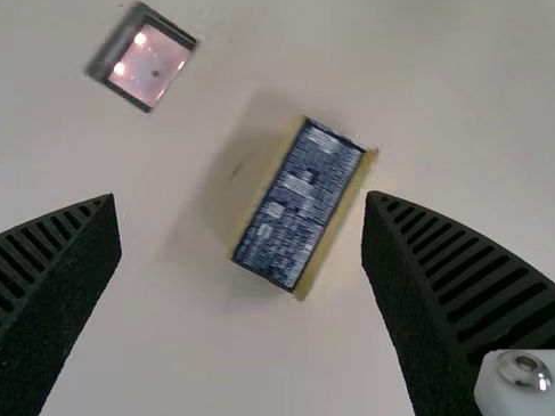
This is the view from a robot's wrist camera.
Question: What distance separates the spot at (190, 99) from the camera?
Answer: ~28.9 centimeters

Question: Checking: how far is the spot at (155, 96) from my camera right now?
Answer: ~28.7 centimeters

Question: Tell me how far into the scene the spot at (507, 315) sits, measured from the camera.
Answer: ~8.3 centimeters

